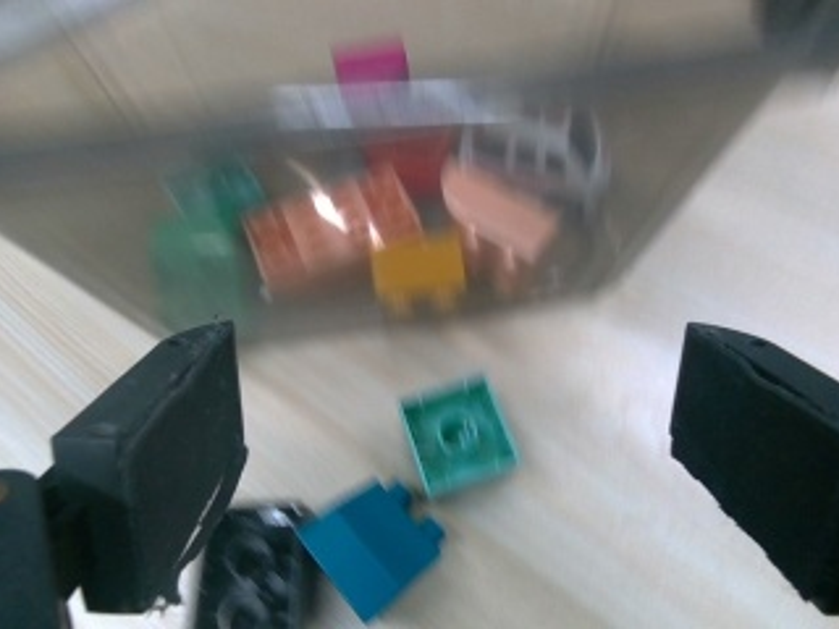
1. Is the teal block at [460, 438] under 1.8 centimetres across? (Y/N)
N
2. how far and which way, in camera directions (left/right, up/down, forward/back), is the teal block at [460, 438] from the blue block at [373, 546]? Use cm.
right: 2.7 centimetres, up: 2.5 centimetres, forward: 2.7 centimetres
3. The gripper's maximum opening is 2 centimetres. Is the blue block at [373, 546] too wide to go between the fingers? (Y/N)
Y
